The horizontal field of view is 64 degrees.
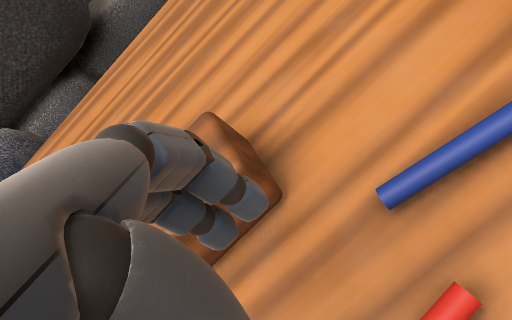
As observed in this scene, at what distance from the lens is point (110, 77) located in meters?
0.749

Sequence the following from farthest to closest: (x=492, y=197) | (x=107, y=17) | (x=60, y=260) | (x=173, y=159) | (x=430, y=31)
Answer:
(x=107, y=17), (x=430, y=31), (x=492, y=197), (x=173, y=159), (x=60, y=260)

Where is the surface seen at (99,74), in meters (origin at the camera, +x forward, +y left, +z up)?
(1.297, 0.490, 0.268)

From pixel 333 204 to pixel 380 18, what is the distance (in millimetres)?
174

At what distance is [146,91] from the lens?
0.610m

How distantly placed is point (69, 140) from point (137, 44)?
0.208 meters

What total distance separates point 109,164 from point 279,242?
0.231 metres

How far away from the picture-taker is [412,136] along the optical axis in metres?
0.279

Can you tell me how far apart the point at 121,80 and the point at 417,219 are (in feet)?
1.919

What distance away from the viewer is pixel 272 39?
454 mm

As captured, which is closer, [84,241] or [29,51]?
[84,241]

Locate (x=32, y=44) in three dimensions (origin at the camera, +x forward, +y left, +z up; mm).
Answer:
(1046, 565, 292)

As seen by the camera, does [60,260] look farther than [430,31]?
No

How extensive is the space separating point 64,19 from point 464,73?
41.38 inches

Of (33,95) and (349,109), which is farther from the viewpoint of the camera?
(33,95)

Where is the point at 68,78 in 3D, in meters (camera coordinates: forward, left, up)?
(1.237, 0.560, 0.244)

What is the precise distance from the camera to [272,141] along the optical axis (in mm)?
370

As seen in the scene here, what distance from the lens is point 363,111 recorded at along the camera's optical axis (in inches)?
12.51

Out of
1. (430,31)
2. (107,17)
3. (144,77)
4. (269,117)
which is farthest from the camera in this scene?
(107,17)

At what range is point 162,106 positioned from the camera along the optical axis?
1.806 feet

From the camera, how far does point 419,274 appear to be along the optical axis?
0.232 m

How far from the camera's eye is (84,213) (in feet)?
0.257

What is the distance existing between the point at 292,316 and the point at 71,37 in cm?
106.9
